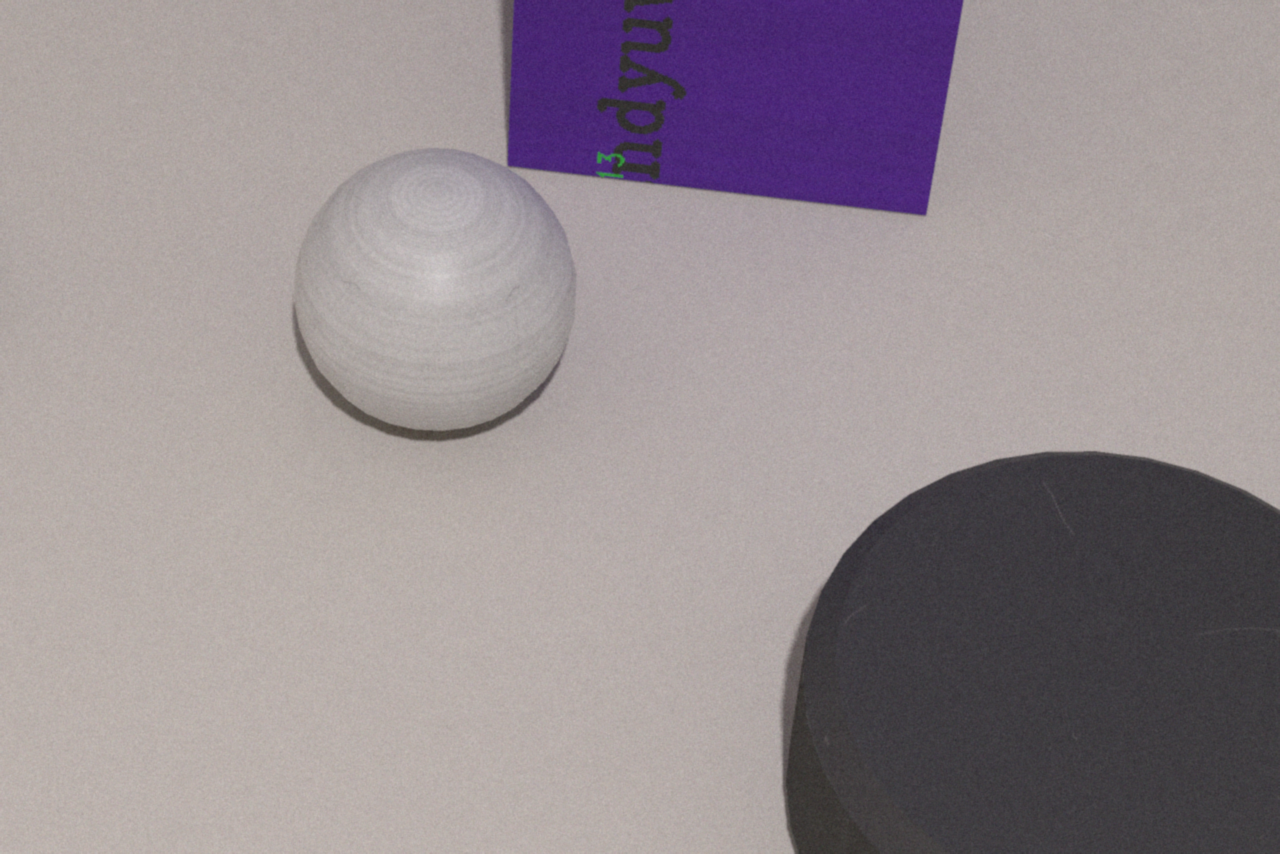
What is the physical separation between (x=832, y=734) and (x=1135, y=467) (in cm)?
6.5

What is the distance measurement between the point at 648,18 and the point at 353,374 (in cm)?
7.7

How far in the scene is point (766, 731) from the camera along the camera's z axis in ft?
1.681

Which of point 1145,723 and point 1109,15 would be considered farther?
point 1109,15

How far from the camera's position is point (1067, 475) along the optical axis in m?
0.501

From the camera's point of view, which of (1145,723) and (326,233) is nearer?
(1145,723)

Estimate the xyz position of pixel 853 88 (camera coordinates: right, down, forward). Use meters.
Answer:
(0.034, -0.054, 0.559)

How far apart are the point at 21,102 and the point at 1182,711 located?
22.7 cm

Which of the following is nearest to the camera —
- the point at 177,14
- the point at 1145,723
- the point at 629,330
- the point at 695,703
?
the point at 1145,723

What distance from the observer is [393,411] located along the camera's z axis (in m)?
0.526

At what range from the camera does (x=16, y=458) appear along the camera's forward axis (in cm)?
53.7

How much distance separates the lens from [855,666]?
0.477 meters

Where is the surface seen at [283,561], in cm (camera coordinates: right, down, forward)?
(-5.3, 2.0, 52.7)

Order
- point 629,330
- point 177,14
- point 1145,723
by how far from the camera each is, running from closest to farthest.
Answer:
1. point 1145,723
2. point 629,330
3. point 177,14

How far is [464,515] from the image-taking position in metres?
0.535

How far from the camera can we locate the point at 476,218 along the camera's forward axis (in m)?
0.517

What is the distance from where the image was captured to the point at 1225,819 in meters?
0.465

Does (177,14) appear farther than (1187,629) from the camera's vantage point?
Yes

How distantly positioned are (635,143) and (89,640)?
0.125 m

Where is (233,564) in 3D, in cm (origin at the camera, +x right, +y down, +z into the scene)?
(-6.1, 2.1, 52.6)

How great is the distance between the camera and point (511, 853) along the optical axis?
19.55 inches

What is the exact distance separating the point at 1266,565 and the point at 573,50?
0.142 metres

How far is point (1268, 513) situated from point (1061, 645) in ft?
0.130
